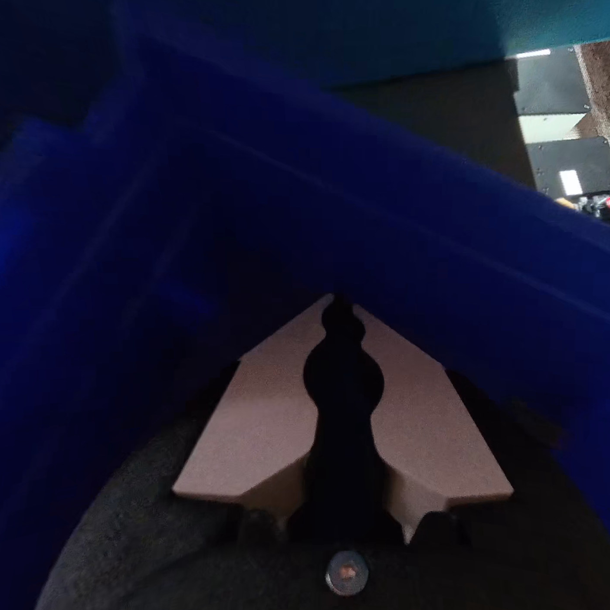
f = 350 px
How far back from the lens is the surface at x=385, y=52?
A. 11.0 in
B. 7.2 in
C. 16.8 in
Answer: B. 7.2 in
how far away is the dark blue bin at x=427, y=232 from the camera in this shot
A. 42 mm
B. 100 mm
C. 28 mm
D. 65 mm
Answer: B. 100 mm
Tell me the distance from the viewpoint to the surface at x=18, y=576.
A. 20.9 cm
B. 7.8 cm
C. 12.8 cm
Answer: C. 12.8 cm
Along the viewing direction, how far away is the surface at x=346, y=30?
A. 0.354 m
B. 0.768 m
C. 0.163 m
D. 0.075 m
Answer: C. 0.163 m
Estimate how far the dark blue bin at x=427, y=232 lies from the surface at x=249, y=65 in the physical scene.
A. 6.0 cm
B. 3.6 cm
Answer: A. 6.0 cm
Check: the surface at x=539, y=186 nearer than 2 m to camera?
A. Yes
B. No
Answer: A. Yes
